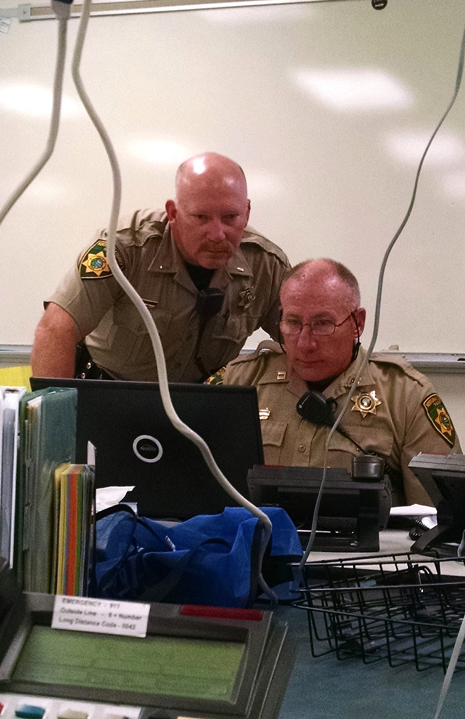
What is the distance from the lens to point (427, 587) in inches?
36.2

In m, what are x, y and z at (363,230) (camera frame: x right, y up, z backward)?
(0.48, 0.47, -3.13)

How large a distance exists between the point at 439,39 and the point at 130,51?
120 cm

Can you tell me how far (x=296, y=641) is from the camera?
0.54m

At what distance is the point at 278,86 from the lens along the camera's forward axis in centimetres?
321

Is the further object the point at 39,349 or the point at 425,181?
the point at 425,181

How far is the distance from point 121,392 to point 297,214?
1.95 metres

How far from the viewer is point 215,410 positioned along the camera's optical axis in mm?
1393

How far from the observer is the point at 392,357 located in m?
2.33

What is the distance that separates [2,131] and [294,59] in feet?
4.03

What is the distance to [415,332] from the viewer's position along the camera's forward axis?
3.11m

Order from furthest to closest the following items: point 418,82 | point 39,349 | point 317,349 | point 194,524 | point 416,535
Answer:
point 418,82
point 39,349
point 317,349
point 416,535
point 194,524

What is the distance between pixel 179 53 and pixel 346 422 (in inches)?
73.6

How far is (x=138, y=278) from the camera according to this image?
2.67 m

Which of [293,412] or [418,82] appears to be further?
[418,82]

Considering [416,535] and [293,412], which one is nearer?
[416,535]

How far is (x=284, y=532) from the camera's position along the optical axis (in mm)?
1045

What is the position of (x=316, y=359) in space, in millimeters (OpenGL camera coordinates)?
(206, -1, -2104)

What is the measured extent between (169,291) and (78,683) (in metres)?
2.19

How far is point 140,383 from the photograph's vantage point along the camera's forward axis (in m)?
1.39

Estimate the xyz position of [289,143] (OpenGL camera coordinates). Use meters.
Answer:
(0.21, 0.81, -3.21)

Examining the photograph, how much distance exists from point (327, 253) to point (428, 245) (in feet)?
1.21

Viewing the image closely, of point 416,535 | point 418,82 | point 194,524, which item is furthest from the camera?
point 418,82
